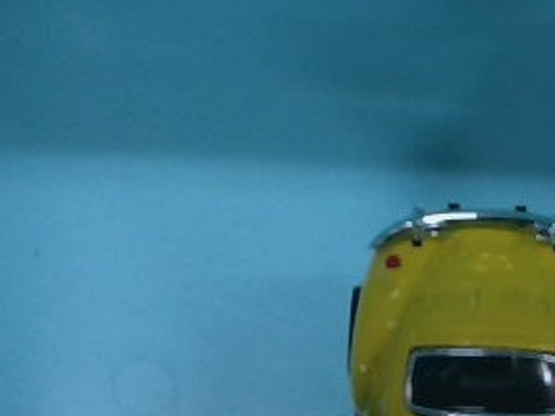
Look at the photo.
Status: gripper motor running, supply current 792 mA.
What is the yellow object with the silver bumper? It is a toy car.
depth from camera for the point @ 83,324
Report lengths in centimetres. 21 centimetres
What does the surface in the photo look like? A plain, smooth blue surface.
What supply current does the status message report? 792 mA
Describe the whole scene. A yellow toy car is seen from above in the lower right corner, partly cut off by the edges of the photo. The rest of the view is plain blue, with a lighter area below and a darker band across the top.
